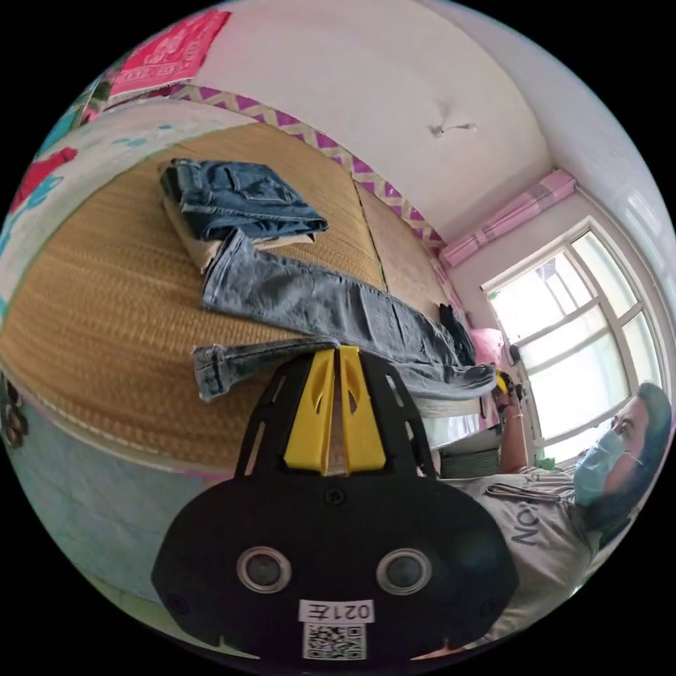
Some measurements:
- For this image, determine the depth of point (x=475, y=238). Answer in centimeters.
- Approximately 233.8 cm
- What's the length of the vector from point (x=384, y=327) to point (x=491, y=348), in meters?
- Approximately 1.630 m
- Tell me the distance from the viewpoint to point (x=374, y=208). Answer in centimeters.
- Approximately 165.3 cm
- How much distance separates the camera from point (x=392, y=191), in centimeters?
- Approximately 215.1 cm
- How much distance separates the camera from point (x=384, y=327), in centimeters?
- Approximately 71.5 cm
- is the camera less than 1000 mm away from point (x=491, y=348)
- No
